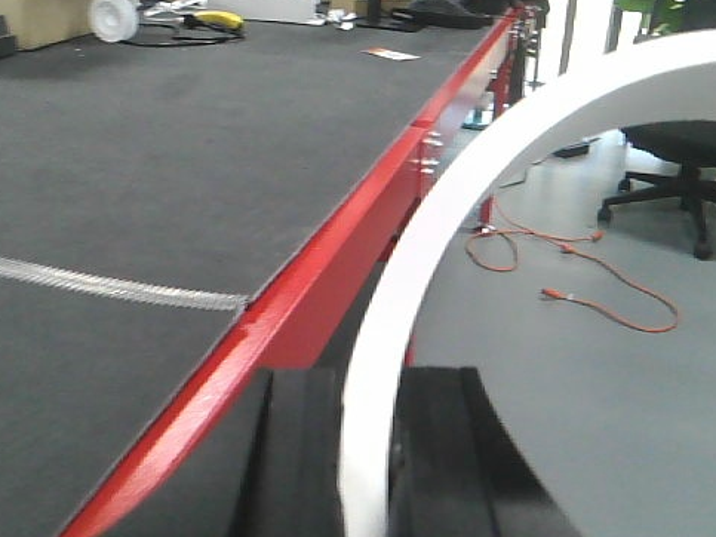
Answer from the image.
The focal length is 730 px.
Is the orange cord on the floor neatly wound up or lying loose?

Lying loose

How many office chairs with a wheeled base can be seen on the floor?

One

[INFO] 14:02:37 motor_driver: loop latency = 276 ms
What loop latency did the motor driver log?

The motor driver logged a loop latency of 276 ms.

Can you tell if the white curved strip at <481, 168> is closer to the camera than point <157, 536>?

no

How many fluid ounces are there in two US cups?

16 fluid ounces

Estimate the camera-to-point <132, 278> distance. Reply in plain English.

688mm or so.

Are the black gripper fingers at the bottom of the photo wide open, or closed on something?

Closed on something

